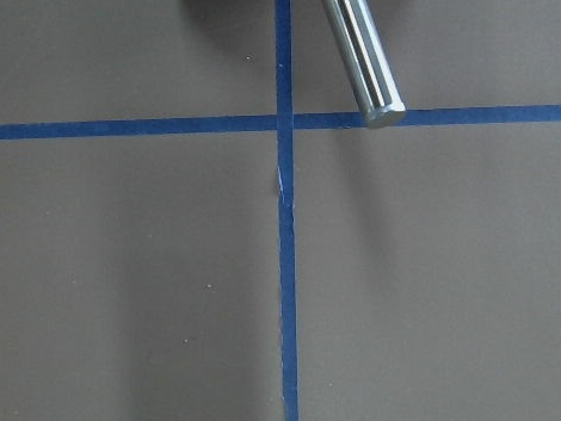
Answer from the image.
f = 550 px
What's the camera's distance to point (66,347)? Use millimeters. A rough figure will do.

371 mm

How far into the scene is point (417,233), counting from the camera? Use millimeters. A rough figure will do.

347 mm

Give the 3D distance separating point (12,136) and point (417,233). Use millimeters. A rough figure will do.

273 mm

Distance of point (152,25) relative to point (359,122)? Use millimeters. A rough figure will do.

149 mm

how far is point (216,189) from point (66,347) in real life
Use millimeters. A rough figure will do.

147 mm

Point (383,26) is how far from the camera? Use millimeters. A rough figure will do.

352 mm

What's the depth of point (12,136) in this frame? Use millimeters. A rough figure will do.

376 mm

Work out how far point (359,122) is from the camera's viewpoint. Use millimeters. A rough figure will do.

352 mm

